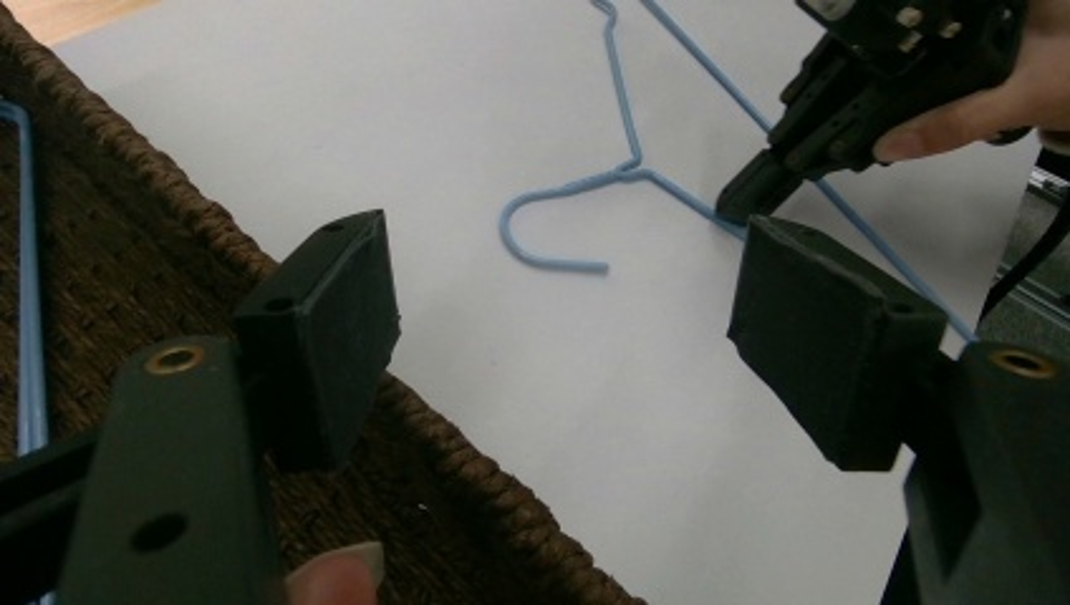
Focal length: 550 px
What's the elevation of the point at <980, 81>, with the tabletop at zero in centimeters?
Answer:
10.8 centimetres
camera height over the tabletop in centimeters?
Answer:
22.6 centimetres
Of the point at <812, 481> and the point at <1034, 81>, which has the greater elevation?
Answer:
the point at <1034, 81>
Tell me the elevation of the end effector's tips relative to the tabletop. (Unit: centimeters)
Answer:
13.7 centimetres
